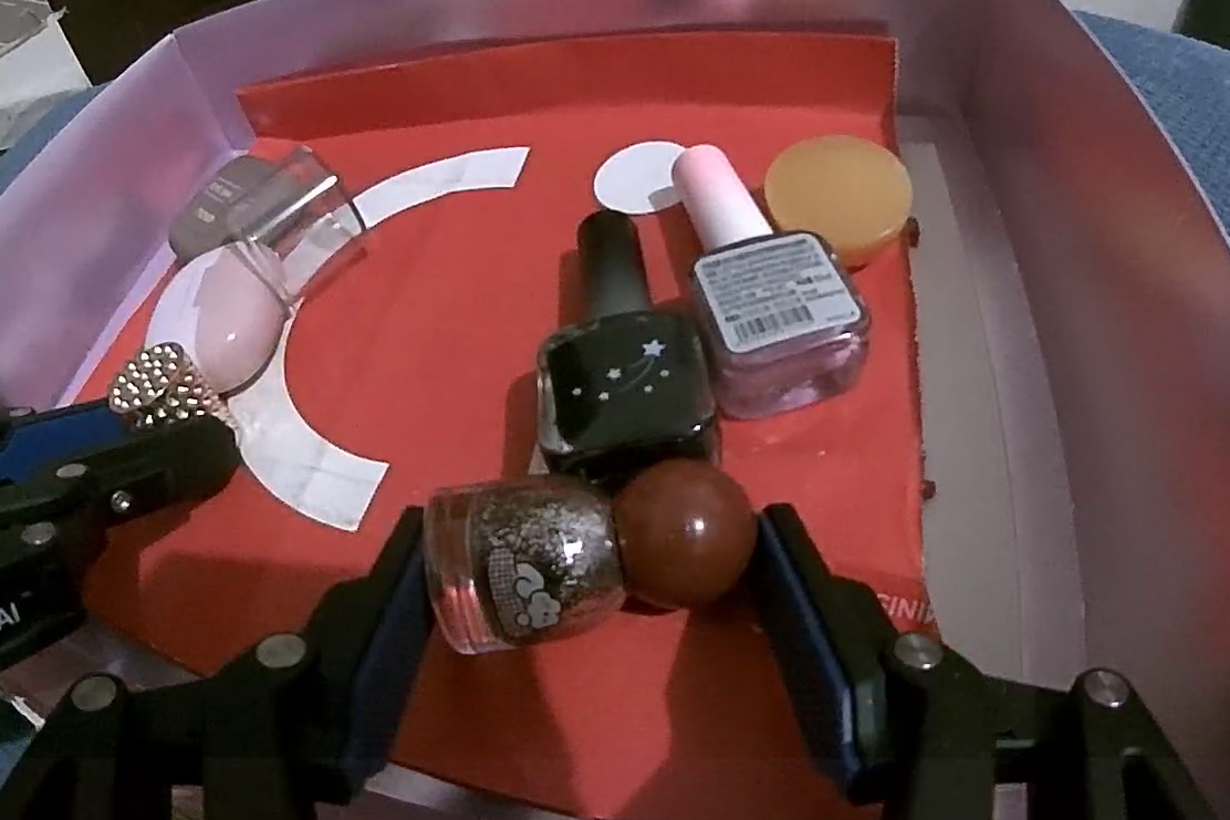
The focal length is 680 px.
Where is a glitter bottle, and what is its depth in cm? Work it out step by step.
Location: (529, 561)
Endpoints: (427, 578), (617, 545)
Size in pixels = √((617 − 427)² + (578 − 545)²) = 193 px
Actual size ≈ 3.1 cm
Depth = focal length × actual size ÷ size in pixels = 680 × 3.1 ÷ 193 = 10.9 cm
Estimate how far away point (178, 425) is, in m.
0.139
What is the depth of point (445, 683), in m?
0.117
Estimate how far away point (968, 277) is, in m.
0.158
